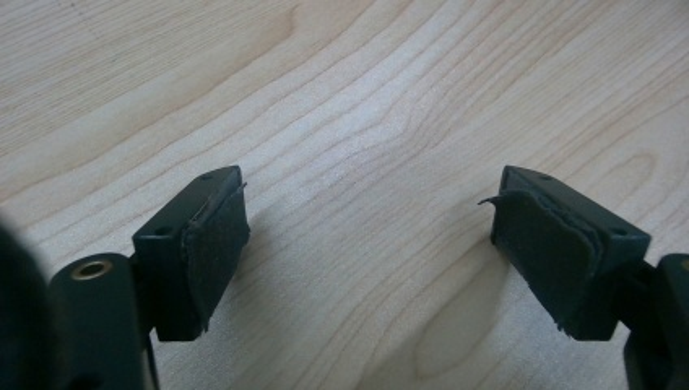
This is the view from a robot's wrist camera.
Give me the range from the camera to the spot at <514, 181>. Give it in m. 0.085 m
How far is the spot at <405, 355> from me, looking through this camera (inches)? 3.5 in
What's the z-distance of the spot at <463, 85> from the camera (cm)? 13.0 cm
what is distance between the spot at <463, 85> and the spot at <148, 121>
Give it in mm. 112 mm
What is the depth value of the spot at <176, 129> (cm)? 11.9 cm
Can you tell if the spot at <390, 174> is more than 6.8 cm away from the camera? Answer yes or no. Yes
